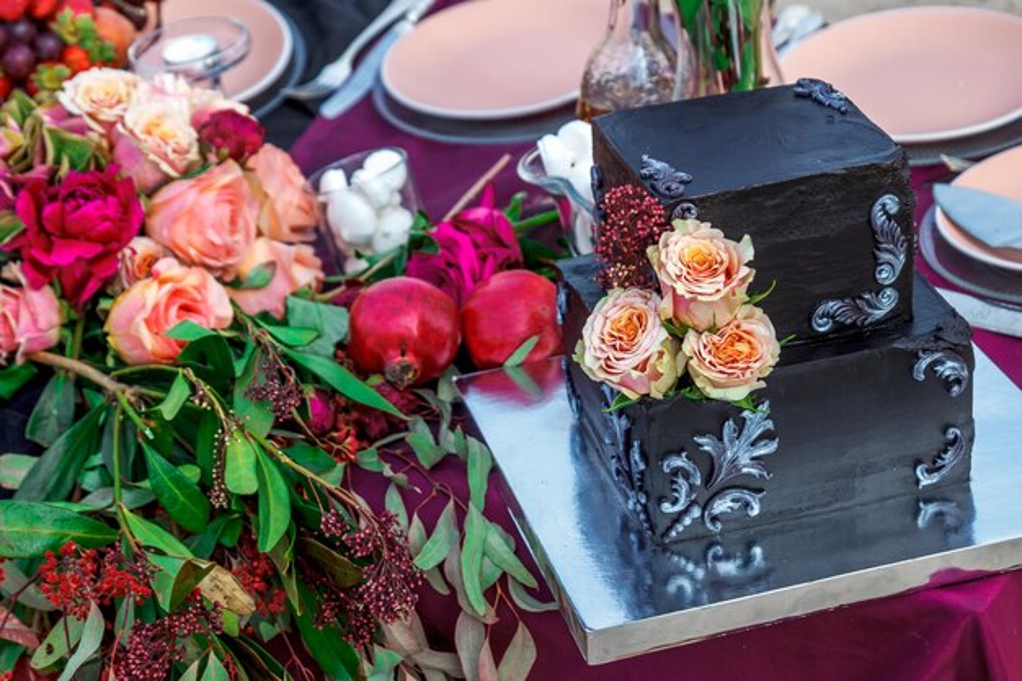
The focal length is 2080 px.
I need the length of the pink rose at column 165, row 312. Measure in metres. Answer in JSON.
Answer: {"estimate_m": 0.09}
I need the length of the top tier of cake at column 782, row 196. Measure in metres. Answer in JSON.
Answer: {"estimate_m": 0.20}
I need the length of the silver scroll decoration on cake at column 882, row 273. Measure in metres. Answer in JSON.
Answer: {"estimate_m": 0.08}
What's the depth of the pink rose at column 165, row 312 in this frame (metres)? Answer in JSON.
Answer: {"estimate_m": 1.53}
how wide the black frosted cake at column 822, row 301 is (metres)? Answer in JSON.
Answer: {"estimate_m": 0.24}
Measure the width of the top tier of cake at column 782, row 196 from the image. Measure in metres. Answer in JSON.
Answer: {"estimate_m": 0.13}
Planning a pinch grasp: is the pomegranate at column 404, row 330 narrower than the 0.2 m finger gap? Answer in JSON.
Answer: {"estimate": true}
